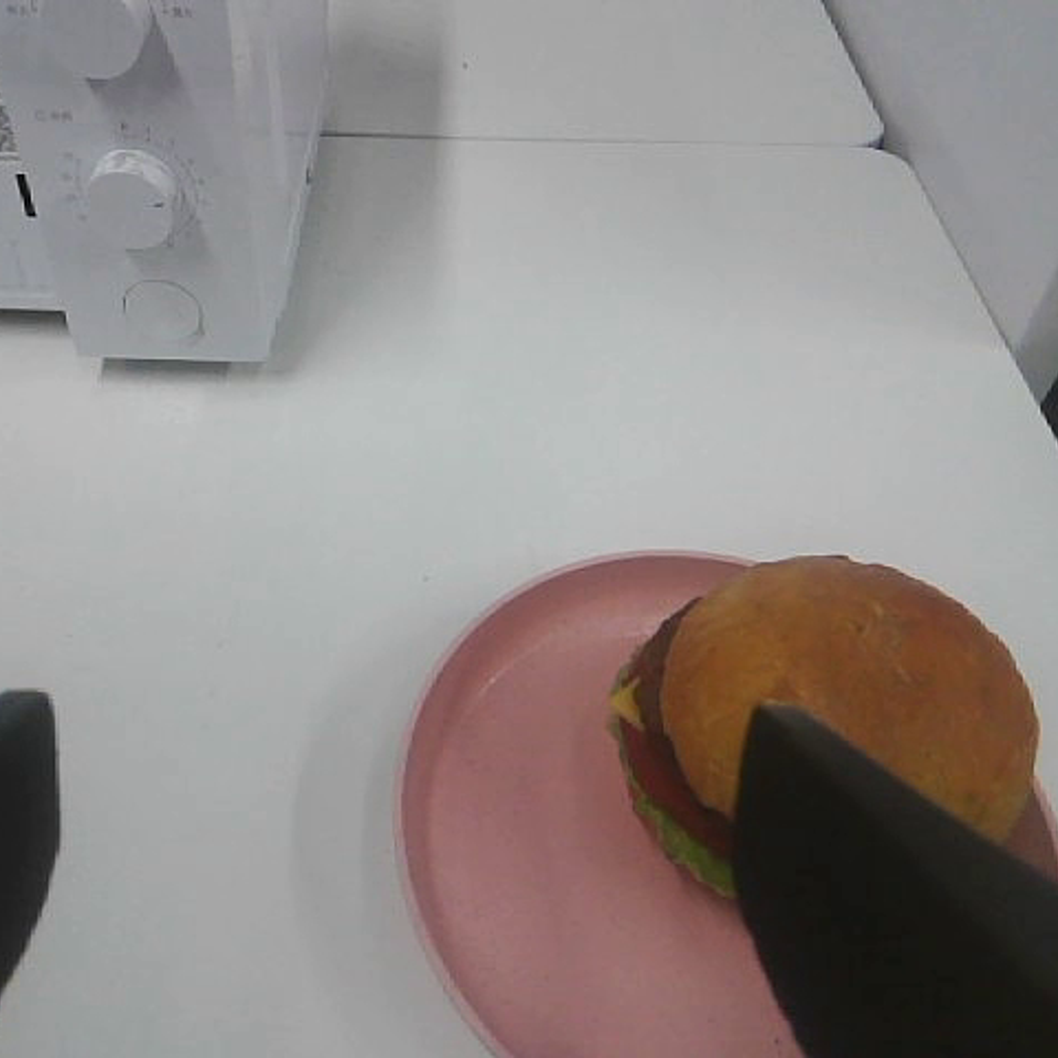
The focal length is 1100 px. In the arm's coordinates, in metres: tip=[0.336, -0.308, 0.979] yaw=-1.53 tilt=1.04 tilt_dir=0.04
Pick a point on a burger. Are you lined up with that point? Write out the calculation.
Burger: pixel (884, 660)
Going straight down, the gripper lands: below the picture
Gap right in the picture ≈ 0.127 m
Gap up in the picture ≈ 0.091 m
Picture right, in the arm's axes = (cos(yaw), sin(yaw)) = (cos(-1.53), sin(-1.53)) = (0.041, -0.999)
Picture up, in the arm's axes = (-sin(yaw), cos(yaw)) = (0.999, 0.041)
Move = gap right · picture right + gap up · picture up = 0.127 · (0.041, -0.999) + 0.091 · (0.999, 0.041) = (0.096, -0.123) m
Goal = tip + move = (0.336, -0.308) + (0.096, -0.123) = (0.432, -0.431) m
Distance to move = √(0.096² + (-0.123)²) = 0.156 m
Lined up (within 0.02 m)? 0.156 ≥ 0.02, so no
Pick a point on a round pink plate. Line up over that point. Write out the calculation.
Round pink plate: pixel (571, 942)
Going straight down, the gripper lands: below the picture
Gap right in the picture ≈ 0.055 m
Gap up in the picture ≈ 0.049 m
Picture right, in the arm's axes = (cos(yaw), sin(yaw)) = (cos(-1.53), sin(-1.53)) = (0.041, -0.999)
Picture up, in the arm's axes = (-sin(yaw), cos(yaw)) = (0.999, 0.041)
Move = gap right · picture right + gap up · picture up = 0.055 · (0.041, -0.999) + 0.049 · (0.999, 0.041) = (0.051, -0.053) m
Goal = tip + move = (0.336, -0.308) + (0.051, -0.053) = (0.387, -0.361) m
Distance to move = √(0.051² + (-0.053)²) = 0.074 m
Already lined up (within 0.02 m)? 0.074 ≥ 0.02, so no
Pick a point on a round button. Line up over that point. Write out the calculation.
Round button: pixel (159, 309)
Going straight down, the gripper lands: below the picture
Gap right in the picture ≈ -0.103 m
Gap up in the picture ≈ 0.324 m
Picture right, in the arm's axes = (cos(yaw), sin(yaw)) = (cos(-1.53), sin(-1.53)) = (0.041, -0.999)
Picture up, in the arm's axes = (-sin(yaw), cos(yaw)) = (0.999, 0.041)
Move = gap right · picture right + gap up · picture up = -0.103 · (0.041, -0.999) + 0.324 · (0.999, 0.041) = (0.319, 0.116) m
Goal = tip + move = (0.336, -0.308) + (0.319, 0.116) = (0.655, -0.192) m
Distance to move = √(0.319² + 0.116²) = 0.339 m
Already lined up (within 0.02 m)? 0.339 ≥ 0.02, so no
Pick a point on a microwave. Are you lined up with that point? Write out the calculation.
Microwave: pixel (95, 164)
Going straight down, the gripper lands: below the picture
Gap right in the picture ≈ -0.118 m
Gap up in the picture ≈ 0.329 m
Picture right, in the arm's axes = (cos(yaw), sin(yaw)) = (cos(-1.53), sin(-1.53)) = (0.041, -0.999)
Picture up, in the arm's axes = (-sin(yaw), cos(yaw)) = (0.999, 0.041)
Move = gap right · picture right + gap up · picture up = -0.118 · (0.041, -0.999) + 0.329 · (0.999, 0.041) = (0.324, 0.131) m
Goal = tip + move = (0.336, -0.308) + (0.324, 0.131) = (0.660, -0.177) m
Distance to move = √(0.324² + 0.131²) = 0.349 m
Lined up (within 0.02 m)? 0.349 ≥ 0.02, so no
